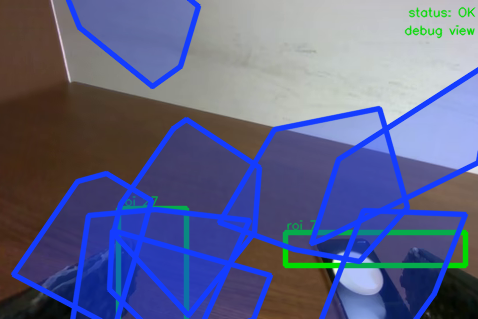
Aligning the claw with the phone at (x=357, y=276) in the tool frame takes three inches to the right and seven inches down.
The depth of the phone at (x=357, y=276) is twelve inches.
